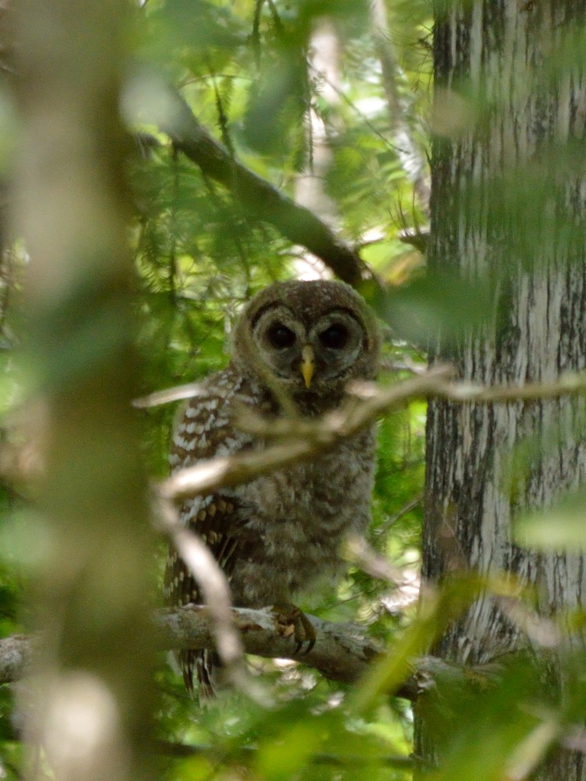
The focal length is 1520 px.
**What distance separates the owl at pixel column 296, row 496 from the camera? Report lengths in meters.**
1.394 meters or so.

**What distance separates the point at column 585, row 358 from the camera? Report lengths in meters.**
1.138 meters or so.

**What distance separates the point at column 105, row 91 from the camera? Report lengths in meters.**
0.678 meters or so.

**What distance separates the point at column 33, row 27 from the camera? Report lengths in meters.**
0.675 meters or so.

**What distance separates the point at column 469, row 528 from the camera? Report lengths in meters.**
1.173 meters or so.

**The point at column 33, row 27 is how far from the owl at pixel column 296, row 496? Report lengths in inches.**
About 30.4 inches.

